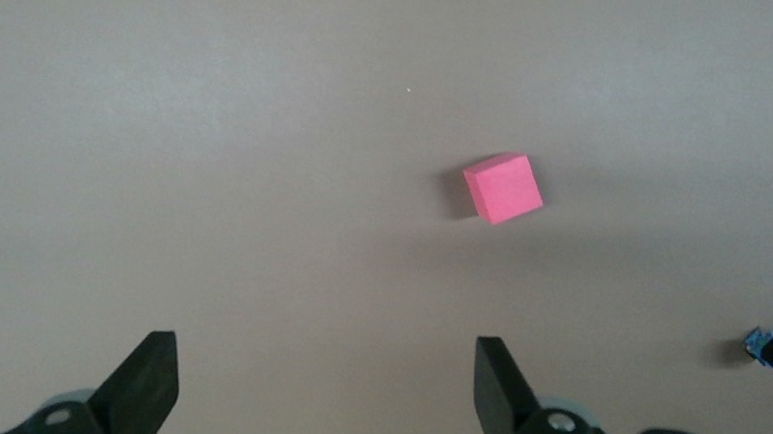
Prompt: side-to-side offset of the red cube seen at (504, 188) from fingertips
Answer in centimetres. No need to be exact. Spell it out.
Response: Right seventeen centimetres.

Prompt: fingertips to the red cube seen at (504, 188), forward component along the gripper's axis only (centimetres)? No need to be exact. Spell it out.
Response: Thirty-eight centimetres.

